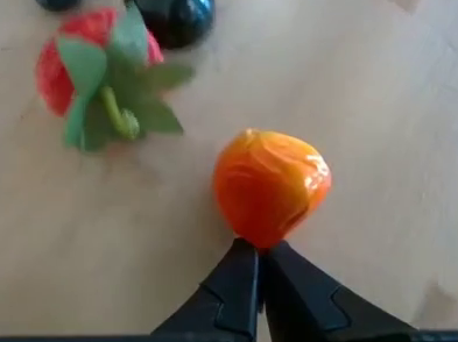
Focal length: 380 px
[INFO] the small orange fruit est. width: 2.9 cm
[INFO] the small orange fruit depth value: 9.3 cm
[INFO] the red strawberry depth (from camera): 8.4 cm
